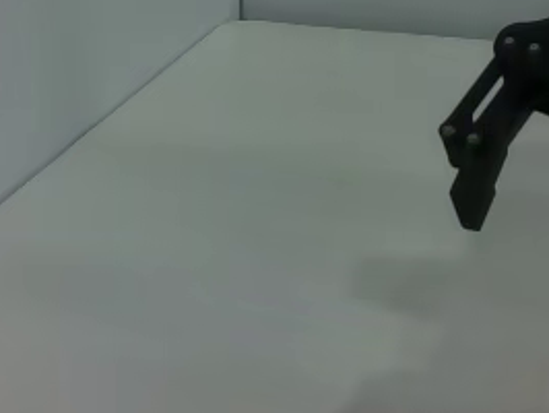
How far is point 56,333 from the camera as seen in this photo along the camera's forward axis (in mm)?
586

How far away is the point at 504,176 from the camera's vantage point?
2.426ft

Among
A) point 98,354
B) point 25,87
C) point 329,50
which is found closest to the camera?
point 98,354

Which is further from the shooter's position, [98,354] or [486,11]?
[486,11]

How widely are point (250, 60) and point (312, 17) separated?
93 mm

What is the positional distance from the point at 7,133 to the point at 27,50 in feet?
0.161

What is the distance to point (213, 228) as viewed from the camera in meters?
0.681

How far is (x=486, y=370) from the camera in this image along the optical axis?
0.561 meters

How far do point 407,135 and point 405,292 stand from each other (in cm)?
19.6

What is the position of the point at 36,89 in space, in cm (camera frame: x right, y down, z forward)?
(-13.8, -6.8, 72.2)

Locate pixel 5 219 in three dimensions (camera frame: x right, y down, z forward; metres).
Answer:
(-0.149, 0.008, 0.691)

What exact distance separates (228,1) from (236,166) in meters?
0.266

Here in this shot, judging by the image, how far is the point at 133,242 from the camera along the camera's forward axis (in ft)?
2.186

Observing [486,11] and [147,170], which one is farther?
[486,11]

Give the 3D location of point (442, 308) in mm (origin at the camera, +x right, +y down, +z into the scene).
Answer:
(80, 48, 605)

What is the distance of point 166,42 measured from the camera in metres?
0.885

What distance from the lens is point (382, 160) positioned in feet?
2.499

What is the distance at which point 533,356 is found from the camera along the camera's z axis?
22.47 inches

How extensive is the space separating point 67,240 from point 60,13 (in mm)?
148

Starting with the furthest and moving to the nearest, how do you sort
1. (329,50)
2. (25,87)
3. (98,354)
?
(329,50), (25,87), (98,354)

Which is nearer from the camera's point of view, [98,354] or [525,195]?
[98,354]

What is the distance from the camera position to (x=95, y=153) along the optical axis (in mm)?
772

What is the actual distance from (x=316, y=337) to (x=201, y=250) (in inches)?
4.04
